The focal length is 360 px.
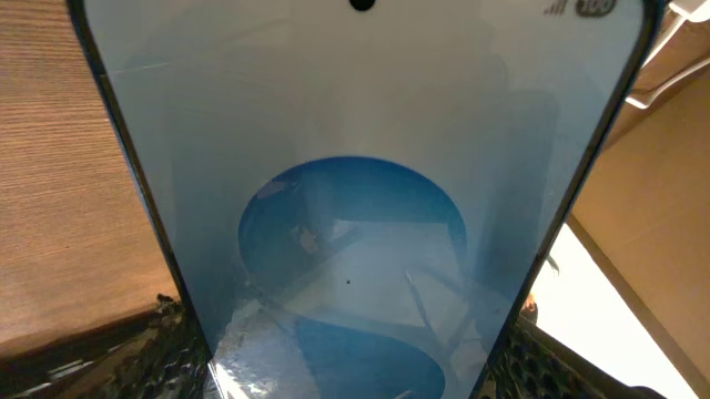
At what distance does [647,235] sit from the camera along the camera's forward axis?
0.691m

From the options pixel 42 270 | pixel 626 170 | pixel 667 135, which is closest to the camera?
pixel 42 270

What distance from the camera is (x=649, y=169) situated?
671 millimetres

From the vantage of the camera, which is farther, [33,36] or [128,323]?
[128,323]

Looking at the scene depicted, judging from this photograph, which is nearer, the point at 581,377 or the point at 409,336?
the point at 581,377

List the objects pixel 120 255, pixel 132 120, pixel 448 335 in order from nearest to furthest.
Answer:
pixel 132 120 < pixel 448 335 < pixel 120 255

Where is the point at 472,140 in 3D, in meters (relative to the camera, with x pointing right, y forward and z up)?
(0.021, 0.065, 0.011)

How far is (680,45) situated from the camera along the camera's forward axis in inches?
17.00

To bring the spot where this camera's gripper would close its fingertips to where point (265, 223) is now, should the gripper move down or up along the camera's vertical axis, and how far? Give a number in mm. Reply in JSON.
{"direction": "up", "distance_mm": 29}

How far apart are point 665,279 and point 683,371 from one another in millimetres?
178

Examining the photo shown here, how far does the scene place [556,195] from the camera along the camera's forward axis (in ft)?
0.224

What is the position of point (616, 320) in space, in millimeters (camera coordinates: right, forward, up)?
(572, 782, -266)

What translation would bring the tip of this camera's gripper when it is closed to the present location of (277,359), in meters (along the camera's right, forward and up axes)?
(-0.020, 0.002, -0.009)

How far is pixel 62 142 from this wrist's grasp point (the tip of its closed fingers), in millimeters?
159

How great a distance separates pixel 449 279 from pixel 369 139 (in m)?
0.038

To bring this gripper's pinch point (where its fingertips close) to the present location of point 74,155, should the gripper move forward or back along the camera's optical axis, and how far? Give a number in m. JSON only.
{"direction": "forward", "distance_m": 0.075}

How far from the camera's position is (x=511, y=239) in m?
0.074

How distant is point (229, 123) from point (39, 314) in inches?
12.02

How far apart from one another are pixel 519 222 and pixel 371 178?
0.031m

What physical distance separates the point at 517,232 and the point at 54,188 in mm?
214

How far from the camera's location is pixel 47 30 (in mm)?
124

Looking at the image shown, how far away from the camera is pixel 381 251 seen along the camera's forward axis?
0.256ft

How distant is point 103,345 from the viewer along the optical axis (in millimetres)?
329

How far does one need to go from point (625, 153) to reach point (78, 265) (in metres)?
0.863

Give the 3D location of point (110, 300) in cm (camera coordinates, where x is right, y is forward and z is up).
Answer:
(-20.3, 29.5, -8.4)

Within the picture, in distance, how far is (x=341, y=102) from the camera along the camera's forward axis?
0.203 ft

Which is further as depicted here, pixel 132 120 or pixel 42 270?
pixel 42 270
